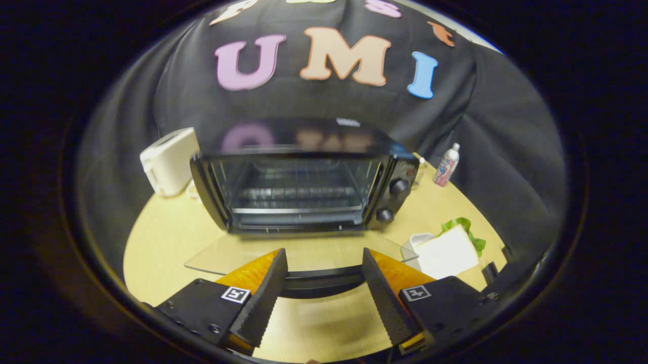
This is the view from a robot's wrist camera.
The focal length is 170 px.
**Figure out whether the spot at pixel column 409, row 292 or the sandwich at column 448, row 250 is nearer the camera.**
spot at pixel column 409, row 292

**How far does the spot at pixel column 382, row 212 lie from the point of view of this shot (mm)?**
280

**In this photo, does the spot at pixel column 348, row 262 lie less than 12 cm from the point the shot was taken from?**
no

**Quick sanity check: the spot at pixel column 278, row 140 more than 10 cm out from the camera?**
yes

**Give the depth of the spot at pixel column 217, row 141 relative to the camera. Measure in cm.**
20.1

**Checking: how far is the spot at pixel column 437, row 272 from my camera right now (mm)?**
200

